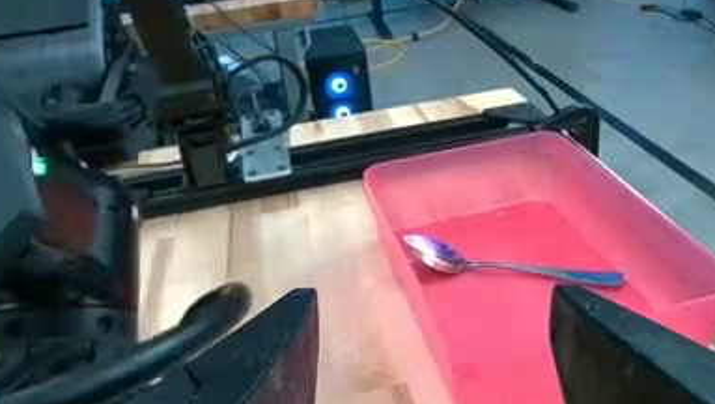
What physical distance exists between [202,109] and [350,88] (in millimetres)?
1816

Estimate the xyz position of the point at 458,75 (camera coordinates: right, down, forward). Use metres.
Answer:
(0.557, -0.691, 3.345)

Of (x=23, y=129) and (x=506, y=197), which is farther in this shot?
(x=506, y=197)

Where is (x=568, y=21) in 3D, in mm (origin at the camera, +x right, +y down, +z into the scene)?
(1448, -1234, 4123)

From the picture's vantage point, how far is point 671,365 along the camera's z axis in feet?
0.243

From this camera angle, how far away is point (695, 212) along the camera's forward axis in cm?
198.0

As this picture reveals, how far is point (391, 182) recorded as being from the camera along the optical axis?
57.6cm

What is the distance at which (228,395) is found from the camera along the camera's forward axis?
0.068 m

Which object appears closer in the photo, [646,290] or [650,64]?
[646,290]

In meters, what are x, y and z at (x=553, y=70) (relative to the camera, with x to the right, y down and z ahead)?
(1.089, -0.729, 3.339)

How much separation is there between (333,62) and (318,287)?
1880 mm

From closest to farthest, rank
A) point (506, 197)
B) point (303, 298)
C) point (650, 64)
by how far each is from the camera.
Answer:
point (303, 298), point (506, 197), point (650, 64)

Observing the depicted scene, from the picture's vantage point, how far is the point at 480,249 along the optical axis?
53.4cm

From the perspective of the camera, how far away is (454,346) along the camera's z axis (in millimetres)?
434

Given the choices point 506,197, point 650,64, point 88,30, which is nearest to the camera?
point 88,30

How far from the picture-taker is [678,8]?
4.079 meters

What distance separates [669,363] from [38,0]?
0.285 metres

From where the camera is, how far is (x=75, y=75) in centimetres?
25.8

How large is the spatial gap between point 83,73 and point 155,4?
0.264 m

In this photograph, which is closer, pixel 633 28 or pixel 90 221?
pixel 90 221

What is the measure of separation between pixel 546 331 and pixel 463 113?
40.4cm

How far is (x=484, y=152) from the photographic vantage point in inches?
22.95

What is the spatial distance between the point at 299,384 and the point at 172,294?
47.3 centimetres
